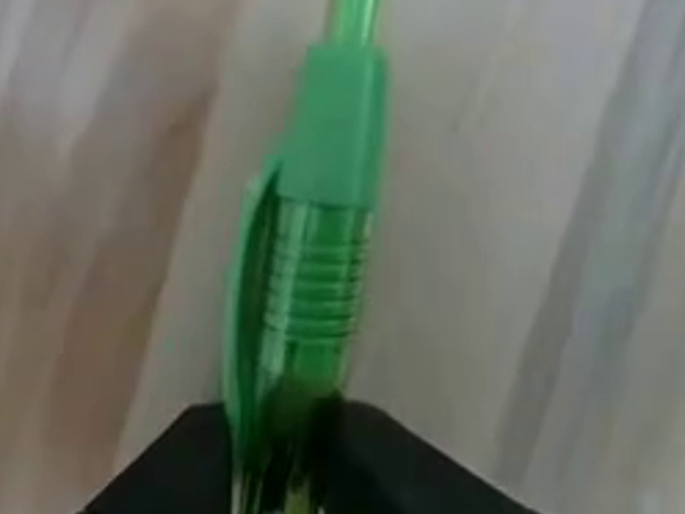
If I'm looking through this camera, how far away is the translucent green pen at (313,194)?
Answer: 0.092 m
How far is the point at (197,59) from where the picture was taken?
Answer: 0.102 m
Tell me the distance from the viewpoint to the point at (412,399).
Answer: 0.110 m
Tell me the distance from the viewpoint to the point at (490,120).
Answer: 0.107 m
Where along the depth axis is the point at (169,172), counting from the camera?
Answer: 0.102 m
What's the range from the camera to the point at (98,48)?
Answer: 0.100 m
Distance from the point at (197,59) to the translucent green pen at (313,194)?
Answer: 0.023 m
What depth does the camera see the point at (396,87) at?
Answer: 0.105 m
